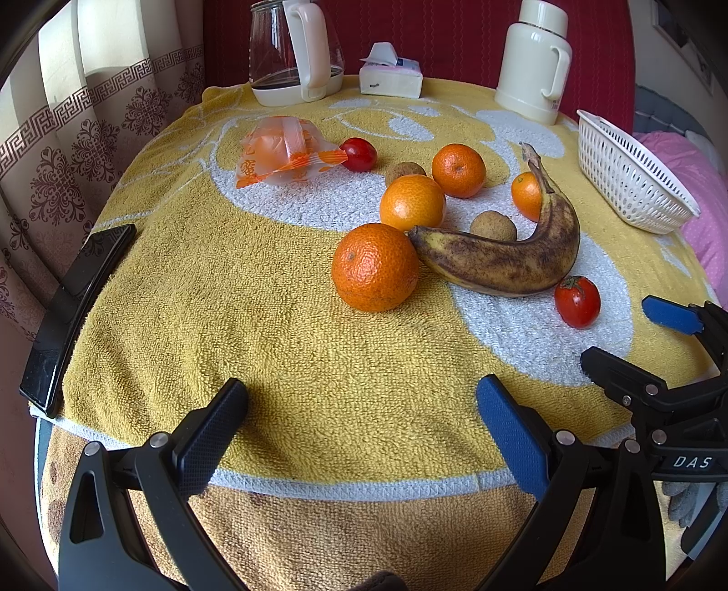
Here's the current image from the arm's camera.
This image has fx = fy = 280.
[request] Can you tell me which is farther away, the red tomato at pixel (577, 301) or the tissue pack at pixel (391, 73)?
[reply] The tissue pack.
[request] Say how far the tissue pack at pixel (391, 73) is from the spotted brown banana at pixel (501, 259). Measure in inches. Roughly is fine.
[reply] roughly 14 inches
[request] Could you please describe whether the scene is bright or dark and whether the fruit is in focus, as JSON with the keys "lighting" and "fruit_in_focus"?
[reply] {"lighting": "bright", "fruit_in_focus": true}
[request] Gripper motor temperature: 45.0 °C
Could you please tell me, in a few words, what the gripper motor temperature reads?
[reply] 45.0 °C
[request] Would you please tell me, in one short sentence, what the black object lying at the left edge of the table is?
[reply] It is a black smartphone.
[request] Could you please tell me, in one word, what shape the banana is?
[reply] Curved
